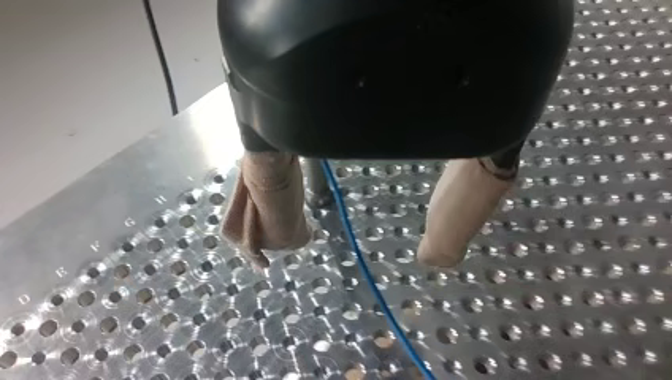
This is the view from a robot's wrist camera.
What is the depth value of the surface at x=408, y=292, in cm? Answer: 23.2 cm
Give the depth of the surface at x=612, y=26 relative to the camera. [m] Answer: 0.347 m
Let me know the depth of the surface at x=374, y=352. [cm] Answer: 21.6 cm
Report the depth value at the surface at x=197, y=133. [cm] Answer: 29.7 cm
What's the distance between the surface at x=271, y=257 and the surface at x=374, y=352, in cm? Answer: 7.1 cm
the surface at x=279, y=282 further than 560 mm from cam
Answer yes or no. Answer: No
